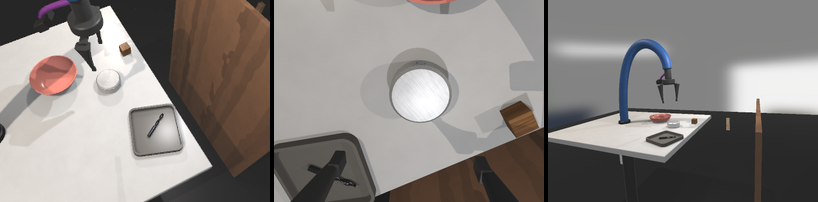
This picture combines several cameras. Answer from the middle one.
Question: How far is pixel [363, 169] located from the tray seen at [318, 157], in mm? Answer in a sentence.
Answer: The distance from pixel [363, 169] to the tray seen at [318, 157] is 85 millimetres.

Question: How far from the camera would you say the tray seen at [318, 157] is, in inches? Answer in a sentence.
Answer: In camera coordinates, the tray seen at [318, 157] has a depth of 14.3 inches.

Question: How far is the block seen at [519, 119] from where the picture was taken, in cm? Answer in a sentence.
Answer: Looking through the camera, the block seen at [519, 119] is about 29.1 centimetres away.

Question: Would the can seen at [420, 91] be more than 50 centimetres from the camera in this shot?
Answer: No.

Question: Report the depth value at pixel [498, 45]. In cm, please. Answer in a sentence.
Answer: From the lens, pixel [498, 45] is about 28.2 centimetres away.

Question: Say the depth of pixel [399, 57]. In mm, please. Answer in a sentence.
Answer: The camera sees pixel [399, 57] at a depth of 292 millimetres.

